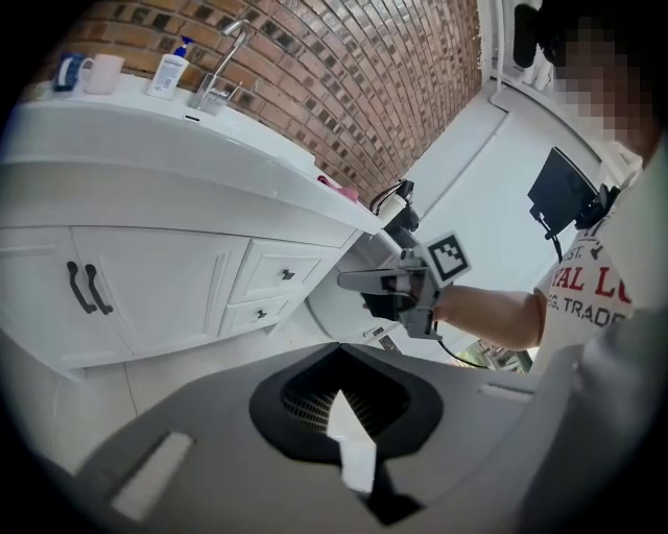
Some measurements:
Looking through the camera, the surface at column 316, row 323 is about 100.7 cm away.
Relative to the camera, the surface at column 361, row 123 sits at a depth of 74.2 cm.
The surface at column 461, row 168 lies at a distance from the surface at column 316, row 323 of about 184.0 cm.
